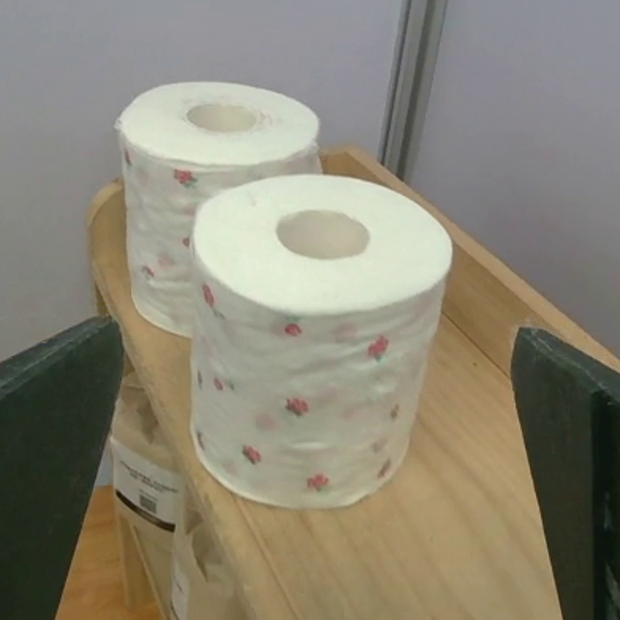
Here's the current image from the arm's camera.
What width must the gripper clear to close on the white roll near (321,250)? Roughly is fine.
0.10 meters
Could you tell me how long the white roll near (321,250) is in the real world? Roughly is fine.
0.15 meters
